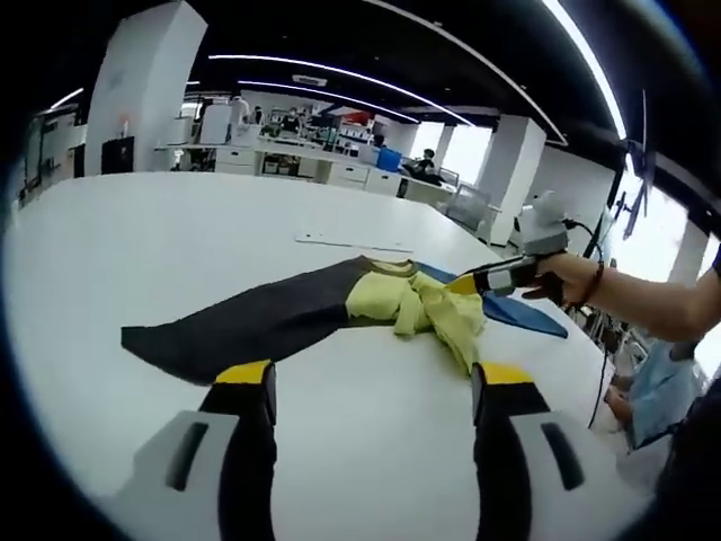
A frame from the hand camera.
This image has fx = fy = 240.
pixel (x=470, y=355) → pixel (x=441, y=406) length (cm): 8.9
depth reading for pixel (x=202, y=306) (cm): 25.0
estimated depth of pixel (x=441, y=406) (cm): 22.8
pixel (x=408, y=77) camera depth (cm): 375.2
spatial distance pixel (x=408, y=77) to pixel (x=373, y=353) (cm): 532.9
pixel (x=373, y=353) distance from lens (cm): 27.9
